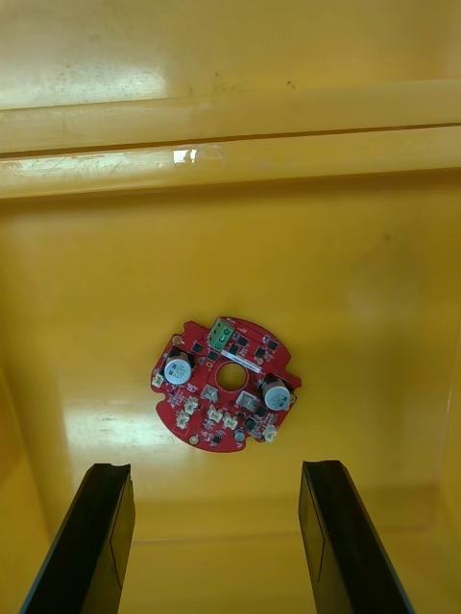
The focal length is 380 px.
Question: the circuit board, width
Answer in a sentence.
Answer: My estimate is 8.8 centimetres.

